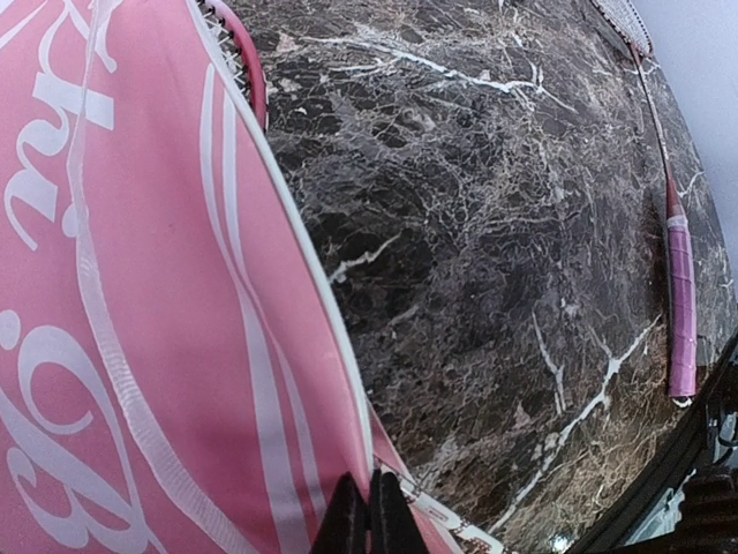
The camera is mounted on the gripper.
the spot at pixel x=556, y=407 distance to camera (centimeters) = 22
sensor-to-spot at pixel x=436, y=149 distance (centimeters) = 21
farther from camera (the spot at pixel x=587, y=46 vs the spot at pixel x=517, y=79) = spot at pixel x=587, y=46
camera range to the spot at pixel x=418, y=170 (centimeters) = 20
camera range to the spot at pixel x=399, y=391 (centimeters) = 18
